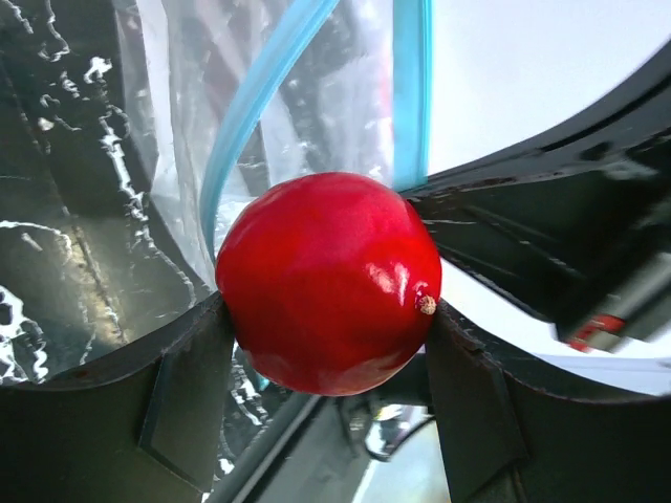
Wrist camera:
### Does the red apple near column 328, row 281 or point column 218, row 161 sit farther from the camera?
point column 218, row 161

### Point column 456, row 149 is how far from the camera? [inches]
26.8

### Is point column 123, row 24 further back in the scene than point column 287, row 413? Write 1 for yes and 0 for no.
0

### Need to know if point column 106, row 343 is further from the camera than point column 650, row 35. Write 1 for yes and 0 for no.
0

